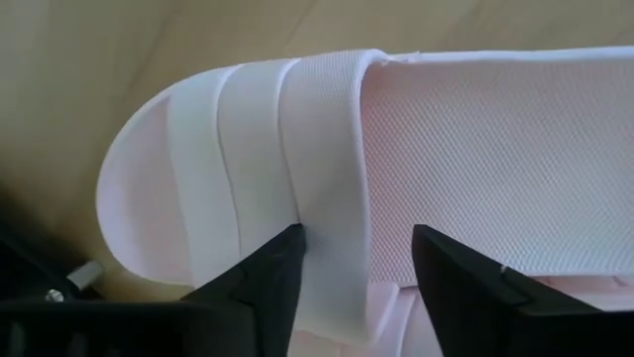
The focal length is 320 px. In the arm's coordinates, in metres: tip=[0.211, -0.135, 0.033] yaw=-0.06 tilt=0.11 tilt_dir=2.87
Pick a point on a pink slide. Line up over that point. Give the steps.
Pink slide: at (225, 177)
Spot straight below the gripper: (349, 238)
Gap right in the picture ≈ -0.041 m
Gap up in the picture ≈ 0.021 m
Picture right, in the arm's axes = (cos(yaw), sin(yaw)) = (cos(-0.06), sin(-0.06)) = (0.998, -0.060)
Picture up, in the arm's axes = (-sin(yaw), cos(yaw)) = (0.060, 0.998)
Move = gap right × picture right + gap up × picture up = -0.041 × (0.998, -0.060) + 0.021 × (0.060, 0.998) = (-0.040, 0.023) m
New position = tip + move = (0.211, -0.135) + (-0.040, 0.023) = (0.171, -0.112) m
Distance to move = √((-0.040)² + 0.023²) = 0.046 m
Lined up before the move (within 0.02 m)? 0.046 ≥ 0.02, so no
